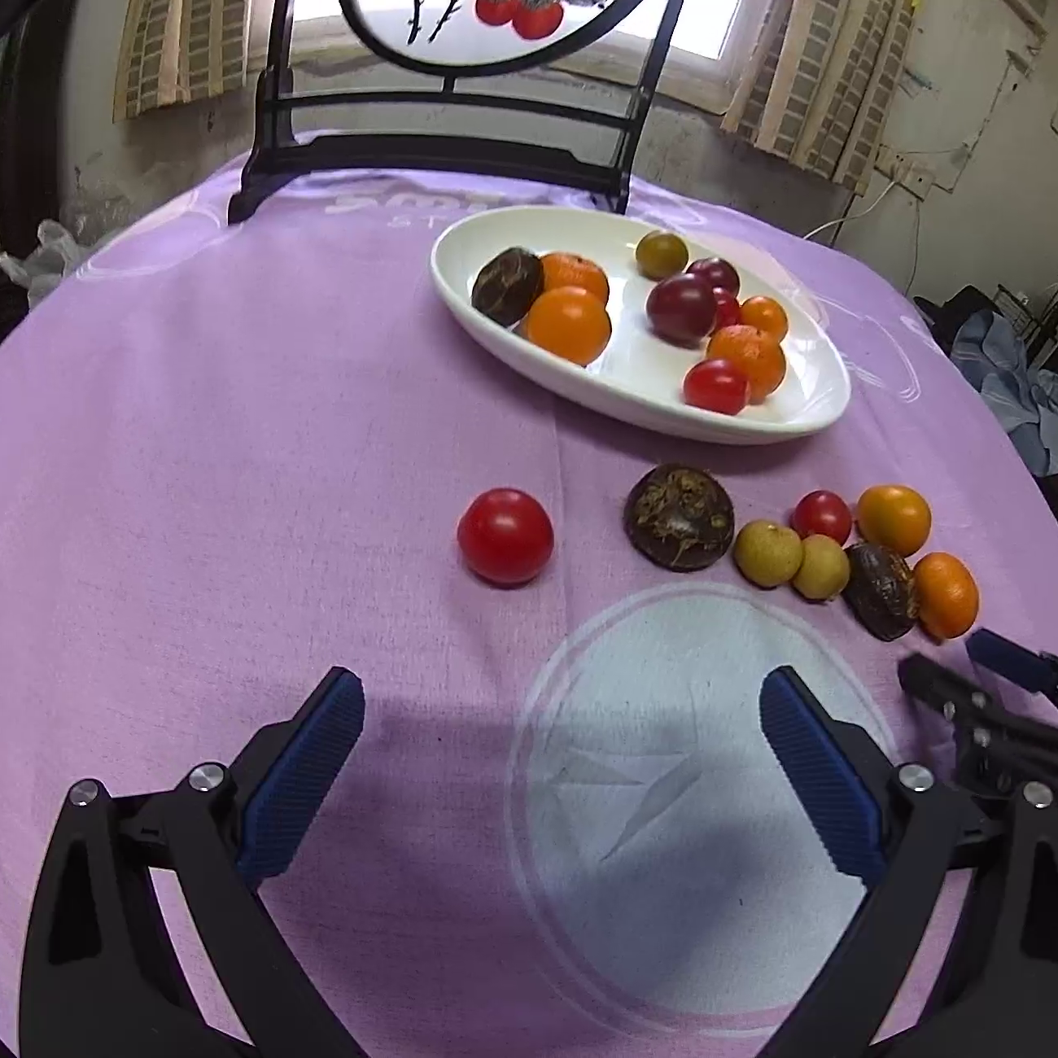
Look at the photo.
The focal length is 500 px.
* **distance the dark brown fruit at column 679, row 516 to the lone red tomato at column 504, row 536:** 0.065 m
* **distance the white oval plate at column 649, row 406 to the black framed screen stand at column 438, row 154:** 0.379 m
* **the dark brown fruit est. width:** 0.042 m
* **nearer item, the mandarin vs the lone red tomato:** The lone red tomato
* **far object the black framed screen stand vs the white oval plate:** The black framed screen stand
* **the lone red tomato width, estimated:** 0.031 m
